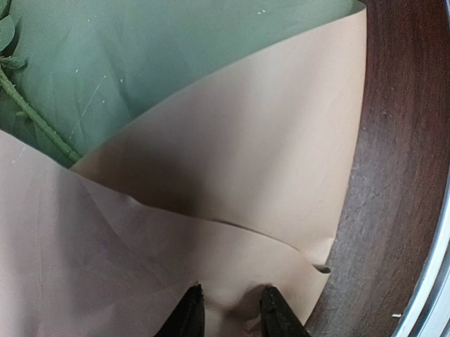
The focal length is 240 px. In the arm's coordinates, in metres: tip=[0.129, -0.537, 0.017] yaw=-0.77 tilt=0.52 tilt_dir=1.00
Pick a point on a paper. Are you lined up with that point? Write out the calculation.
Paper: pixel (249, 149)
Going straight down, the gripper lands at: (233, 297)
Error right in the image ~ 0.007 m
Error up in the image ~ 0.062 m
Image right, in the arm's axes = (cos(yaw), sin(yaw)) = (cos(-0.77), sin(-0.77)) = (0.718, -0.696)
Image up, in the arm's axes = (-sin(yaw), cos(yaw)) = (0.696, 0.718)
Move = error right * image right + error up * image up = 0.007 * (0.718, -0.696) + 0.062 * (0.696, 0.718) = (0.048, 0.040) m
Target = tip + move = (0.129, -0.537) + (0.048, 0.040) = (0.177, -0.497) m
Length of the move = sqrt(0.048**2 + 0.040**2) = 0.062 m
Lined up (within 0.02 m)? 0.062 >= 0.02, so no
